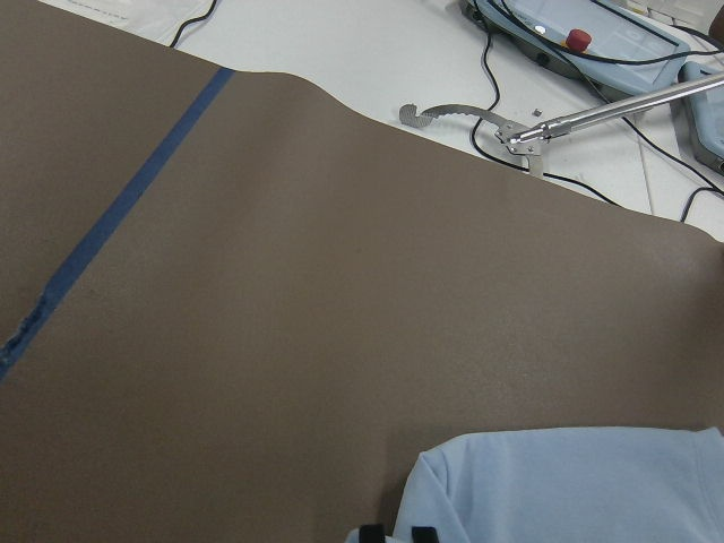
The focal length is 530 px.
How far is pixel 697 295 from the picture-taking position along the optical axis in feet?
1.08

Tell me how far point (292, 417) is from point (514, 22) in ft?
2.10

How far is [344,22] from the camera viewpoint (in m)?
0.64

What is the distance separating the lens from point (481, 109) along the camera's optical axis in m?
0.56

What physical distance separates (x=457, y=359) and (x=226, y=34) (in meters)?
0.47

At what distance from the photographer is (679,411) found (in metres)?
0.27

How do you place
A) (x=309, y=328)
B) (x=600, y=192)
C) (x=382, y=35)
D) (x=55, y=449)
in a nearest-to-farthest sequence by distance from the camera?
(x=55, y=449) < (x=309, y=328) < (x=600, y=192) < (x=382, y=35)

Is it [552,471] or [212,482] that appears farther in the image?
[552,471]

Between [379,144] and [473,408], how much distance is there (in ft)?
0.60

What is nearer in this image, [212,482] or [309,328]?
[212,482]

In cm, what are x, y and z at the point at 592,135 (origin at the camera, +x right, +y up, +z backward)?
(27.0, 16.4, -61.9)

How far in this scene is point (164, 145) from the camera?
0.971 ft

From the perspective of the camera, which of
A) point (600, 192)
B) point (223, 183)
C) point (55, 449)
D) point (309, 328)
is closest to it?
point (55, 449)

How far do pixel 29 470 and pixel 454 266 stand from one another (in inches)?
8.45

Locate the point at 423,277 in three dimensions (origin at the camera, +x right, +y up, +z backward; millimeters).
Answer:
(33, -2, -284)

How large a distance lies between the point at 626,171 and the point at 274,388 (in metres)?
0.52

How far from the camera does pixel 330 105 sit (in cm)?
35.5

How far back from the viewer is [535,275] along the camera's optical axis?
30.6 centimetres

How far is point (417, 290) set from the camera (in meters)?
0.28

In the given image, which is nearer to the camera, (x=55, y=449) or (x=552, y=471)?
(x=55, y=449)

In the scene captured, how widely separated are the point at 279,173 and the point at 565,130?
37.6 centimetres

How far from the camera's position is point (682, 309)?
12.57 inches

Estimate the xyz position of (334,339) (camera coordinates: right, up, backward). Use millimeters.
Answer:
(-13, -31, -248)
